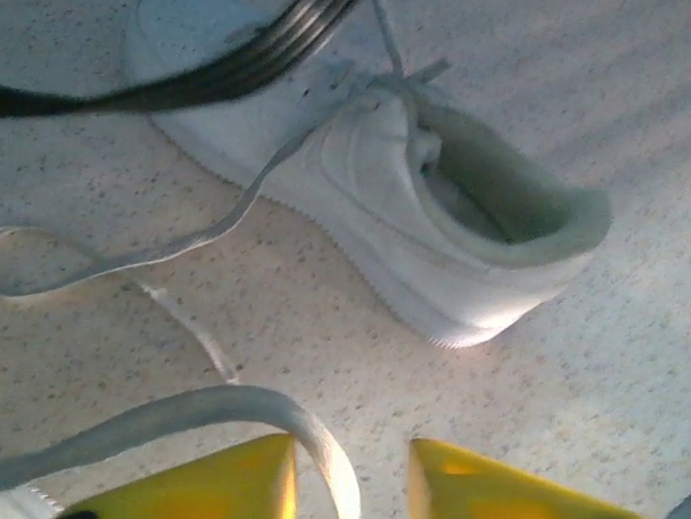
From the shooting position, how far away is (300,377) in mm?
276

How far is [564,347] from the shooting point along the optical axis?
0.314 meters

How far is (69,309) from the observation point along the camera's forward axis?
0.869 feet

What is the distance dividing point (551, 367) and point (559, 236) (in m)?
0.129

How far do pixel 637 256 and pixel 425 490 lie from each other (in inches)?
13.33

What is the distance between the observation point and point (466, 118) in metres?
0.244

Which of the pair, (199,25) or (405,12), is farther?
(405,12)

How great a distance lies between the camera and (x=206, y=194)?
12.02 inches

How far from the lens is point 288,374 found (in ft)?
0.902

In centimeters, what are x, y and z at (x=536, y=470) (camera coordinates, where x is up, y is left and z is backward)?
(-11.7, -10.6, -28.1)

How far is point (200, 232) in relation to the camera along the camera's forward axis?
28.8cm

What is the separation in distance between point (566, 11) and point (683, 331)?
27.6 centimetres

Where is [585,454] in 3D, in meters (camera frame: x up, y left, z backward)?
(-0.112, -0.138, -0.291)

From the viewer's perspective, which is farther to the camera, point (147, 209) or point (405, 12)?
point (405, 12)

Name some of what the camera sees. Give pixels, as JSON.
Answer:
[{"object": "black cable", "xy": [236, 76]}]

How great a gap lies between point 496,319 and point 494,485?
0.192 meters

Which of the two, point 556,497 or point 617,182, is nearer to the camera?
point 556,497

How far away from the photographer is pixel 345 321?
293 millimetres
